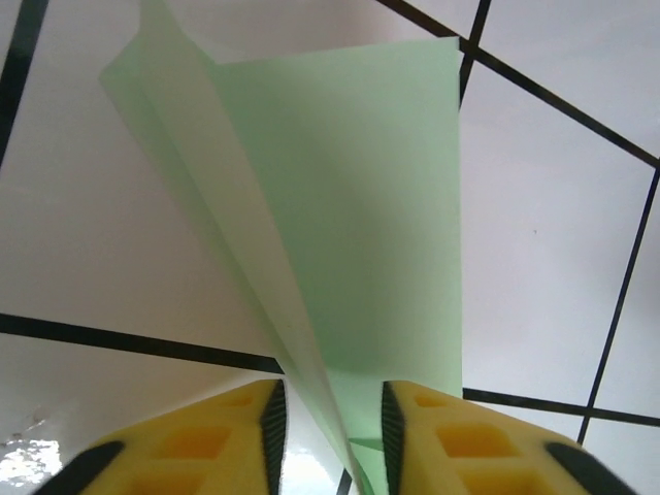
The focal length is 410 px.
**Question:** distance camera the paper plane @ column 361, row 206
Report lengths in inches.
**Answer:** The depth is 4.2 in.

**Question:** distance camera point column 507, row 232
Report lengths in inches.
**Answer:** The depth is 5.2 in.

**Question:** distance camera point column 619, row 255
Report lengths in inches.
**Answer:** The depth is 6.1 in.

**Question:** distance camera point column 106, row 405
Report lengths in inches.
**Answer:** The depth is 3.6 in.

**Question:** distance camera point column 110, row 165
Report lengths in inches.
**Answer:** The depth is 3.4 in.

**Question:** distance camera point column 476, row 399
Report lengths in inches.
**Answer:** The depth is 5.3 in.

